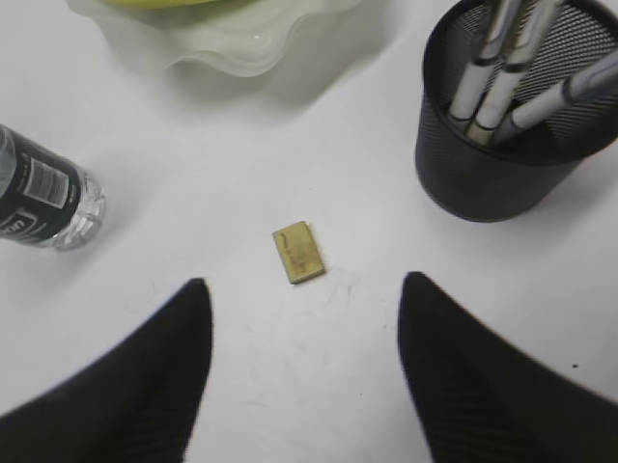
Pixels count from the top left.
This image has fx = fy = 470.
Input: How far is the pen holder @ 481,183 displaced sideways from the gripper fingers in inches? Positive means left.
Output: -3.1
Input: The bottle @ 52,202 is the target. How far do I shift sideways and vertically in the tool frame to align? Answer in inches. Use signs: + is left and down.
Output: 5.4, 1.1
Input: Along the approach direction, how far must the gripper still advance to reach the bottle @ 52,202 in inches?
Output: 5.7
